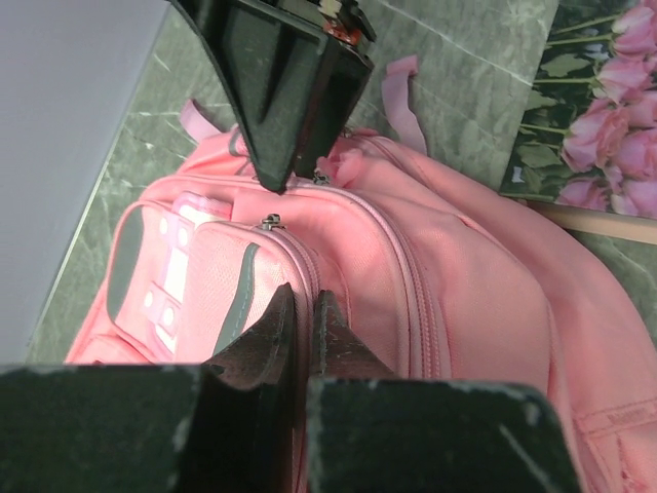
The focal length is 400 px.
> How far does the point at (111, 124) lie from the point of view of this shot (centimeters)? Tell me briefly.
Maybe 60.1 cm.
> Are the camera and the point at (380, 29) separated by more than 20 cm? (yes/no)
yes
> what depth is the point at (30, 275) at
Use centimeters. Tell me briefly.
Estimated at 59.6 cm.
